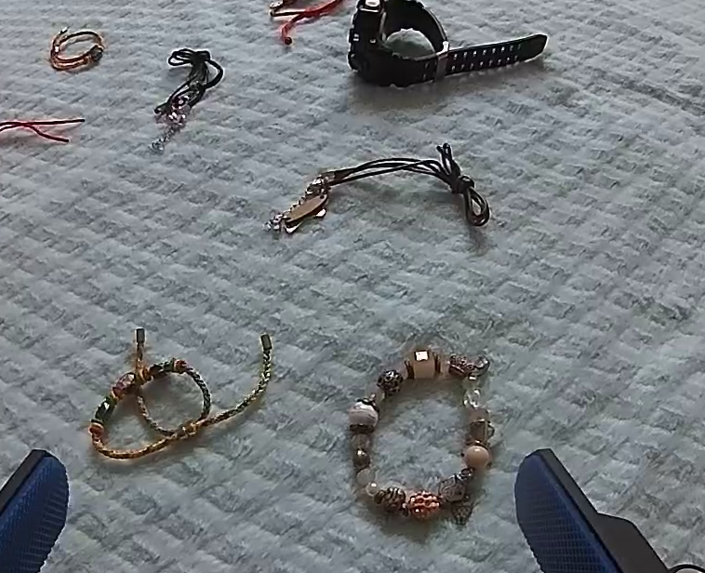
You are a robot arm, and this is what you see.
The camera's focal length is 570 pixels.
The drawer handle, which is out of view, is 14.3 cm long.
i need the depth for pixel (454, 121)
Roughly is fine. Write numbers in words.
Thirty-three centimetres
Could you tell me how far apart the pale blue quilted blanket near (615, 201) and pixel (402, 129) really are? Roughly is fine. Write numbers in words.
Thirteen centimetres
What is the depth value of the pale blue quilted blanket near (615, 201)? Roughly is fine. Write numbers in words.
Twenty-nine centimetres
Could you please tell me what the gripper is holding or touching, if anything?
Nothing; it's empty.
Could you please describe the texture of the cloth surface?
A raised, quilted texture
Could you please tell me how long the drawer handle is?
The drawer handle is 14.3 cm long.
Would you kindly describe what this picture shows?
Several bracelets and corded pieces of jewellery, along with a black watch, are spread out on a pale quilted cloth, with two blue gripper fingers at the lower edges.
